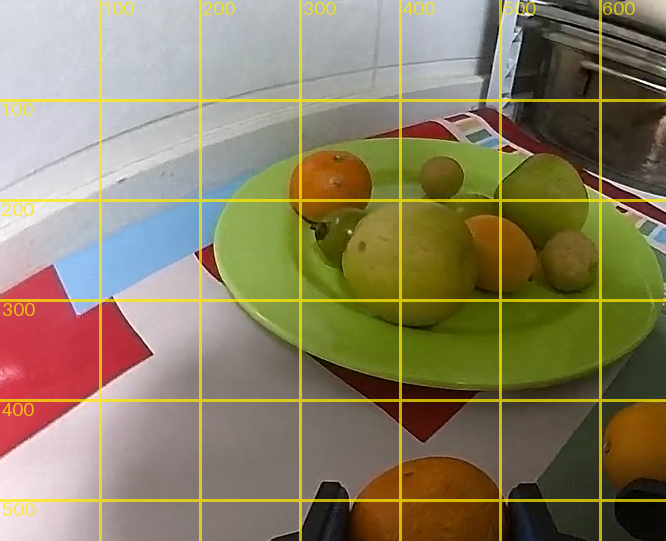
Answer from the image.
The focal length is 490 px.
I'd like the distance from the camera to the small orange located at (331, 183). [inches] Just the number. 9.4
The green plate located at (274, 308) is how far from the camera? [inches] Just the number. 7.2
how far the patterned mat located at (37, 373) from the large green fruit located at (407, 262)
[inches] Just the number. 6.4
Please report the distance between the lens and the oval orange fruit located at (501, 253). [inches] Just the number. 7.6
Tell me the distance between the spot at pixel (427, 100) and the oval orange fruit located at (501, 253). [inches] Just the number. 8.7
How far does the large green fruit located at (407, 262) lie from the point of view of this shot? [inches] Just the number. 6.6
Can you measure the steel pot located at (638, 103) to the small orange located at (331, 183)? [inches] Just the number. 9.7
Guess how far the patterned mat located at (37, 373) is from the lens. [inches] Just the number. 7.1
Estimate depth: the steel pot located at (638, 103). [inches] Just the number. 11.7
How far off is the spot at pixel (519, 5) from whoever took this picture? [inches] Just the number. 13.7
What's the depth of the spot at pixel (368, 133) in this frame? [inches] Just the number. 13.5
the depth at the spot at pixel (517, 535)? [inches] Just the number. 3.6
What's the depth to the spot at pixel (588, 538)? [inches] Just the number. 4.6
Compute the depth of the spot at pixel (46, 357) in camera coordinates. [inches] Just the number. 7.3
